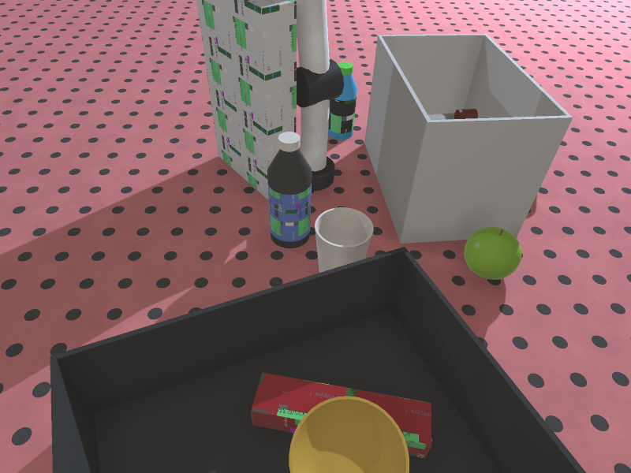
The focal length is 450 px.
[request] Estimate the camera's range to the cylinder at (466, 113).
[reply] 76.1 centimetres.
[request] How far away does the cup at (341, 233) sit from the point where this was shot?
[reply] 64.7 centimetres.
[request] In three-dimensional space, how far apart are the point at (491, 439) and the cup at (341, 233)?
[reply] 31.3 centimetres.
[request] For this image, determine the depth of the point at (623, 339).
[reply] 61.5 centimetres.
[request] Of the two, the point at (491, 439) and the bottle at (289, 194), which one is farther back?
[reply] The bottle at (289, 194).
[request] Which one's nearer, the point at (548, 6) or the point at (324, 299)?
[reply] The point at (324, 299).
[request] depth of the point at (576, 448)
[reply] 50.8 centimetres.
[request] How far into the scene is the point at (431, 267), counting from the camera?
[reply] 70.0 centimetres.
